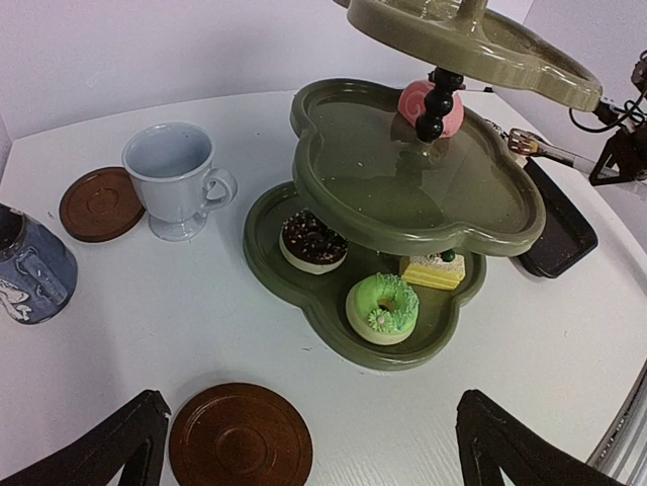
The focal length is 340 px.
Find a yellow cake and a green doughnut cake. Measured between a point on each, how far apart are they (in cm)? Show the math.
Yellow cake: pixel (441, 270), depth ≈ 33.4 cm
Green doughnut cake: pixel (382, 304), depth ≈ 31.6 cm
Difference in the image plane ≈ 7.1 cm
Depth difference = 33.4 - 31.6 = 1.8 cm
Distance = √(difference in the image plane² + depth difference²) = √(7.1² + 1.8²) = 7.3 cm
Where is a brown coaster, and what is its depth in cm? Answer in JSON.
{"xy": [99, 208], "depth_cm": 33.7}
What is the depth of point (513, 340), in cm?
33.4
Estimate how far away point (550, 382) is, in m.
0.306
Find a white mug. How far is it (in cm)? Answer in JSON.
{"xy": [167, 159], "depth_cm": 31.7}
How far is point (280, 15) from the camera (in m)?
0.477
